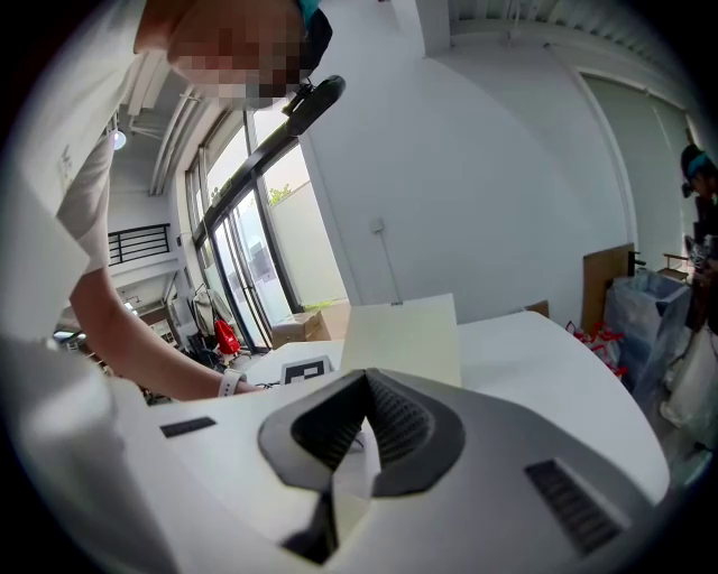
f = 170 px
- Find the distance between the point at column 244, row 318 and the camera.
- 2.619 m
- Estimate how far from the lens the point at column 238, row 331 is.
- 2.742 m
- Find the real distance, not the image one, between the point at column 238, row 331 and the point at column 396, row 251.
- 3.249 m
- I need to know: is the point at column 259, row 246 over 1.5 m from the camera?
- yep
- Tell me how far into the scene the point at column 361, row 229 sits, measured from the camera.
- 1.107 m
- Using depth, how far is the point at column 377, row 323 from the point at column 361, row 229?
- 0.802 m
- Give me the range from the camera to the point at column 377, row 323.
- 0.476 m
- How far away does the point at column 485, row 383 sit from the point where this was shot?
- 0.275 m
